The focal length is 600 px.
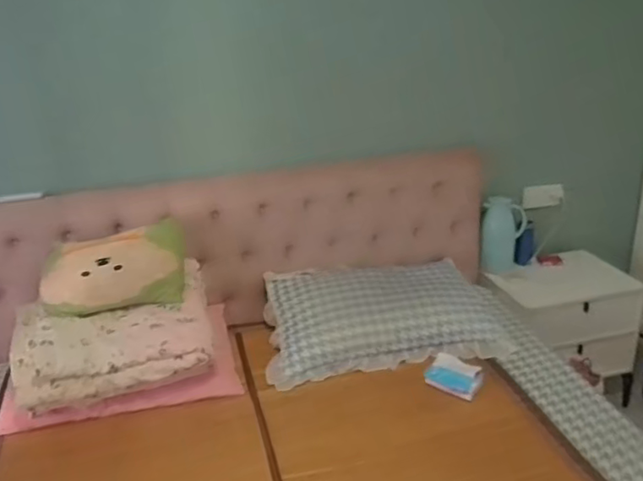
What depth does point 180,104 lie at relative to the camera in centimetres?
240.1

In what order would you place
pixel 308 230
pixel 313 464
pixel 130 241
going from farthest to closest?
pixel 308 230 > pixel 130 241 > pixel 313 464

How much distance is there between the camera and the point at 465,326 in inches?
81.43

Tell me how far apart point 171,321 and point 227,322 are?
1.547 feet

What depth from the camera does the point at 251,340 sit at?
209.6 cm

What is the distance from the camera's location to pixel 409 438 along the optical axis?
1.67 m

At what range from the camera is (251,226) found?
2.14 metres

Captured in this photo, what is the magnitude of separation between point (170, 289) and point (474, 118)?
4.595ft

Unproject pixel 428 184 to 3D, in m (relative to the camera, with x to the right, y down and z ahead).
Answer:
(0.409, -0.214, 2.290)

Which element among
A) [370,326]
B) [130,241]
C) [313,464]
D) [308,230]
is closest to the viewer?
[313,464]

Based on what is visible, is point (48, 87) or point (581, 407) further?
point (48, 87)

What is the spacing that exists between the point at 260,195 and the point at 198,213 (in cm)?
22.7

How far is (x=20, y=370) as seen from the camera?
1.67 metres

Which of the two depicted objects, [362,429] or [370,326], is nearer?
[362,429]

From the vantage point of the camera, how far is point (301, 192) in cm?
214.9

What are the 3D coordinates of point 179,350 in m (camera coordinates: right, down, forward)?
(-0.408, 0.317, 1.719)

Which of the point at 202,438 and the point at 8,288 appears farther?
the point at 8,288

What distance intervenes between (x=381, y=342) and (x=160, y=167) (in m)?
1.16

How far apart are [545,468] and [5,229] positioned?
5.585 feet

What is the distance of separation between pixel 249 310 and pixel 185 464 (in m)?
0.72

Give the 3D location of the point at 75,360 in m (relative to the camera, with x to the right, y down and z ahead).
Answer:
(-0.674, 0.330, 1.636)

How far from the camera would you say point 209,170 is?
254.4 centimetres

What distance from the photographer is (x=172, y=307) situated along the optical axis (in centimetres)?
180.8
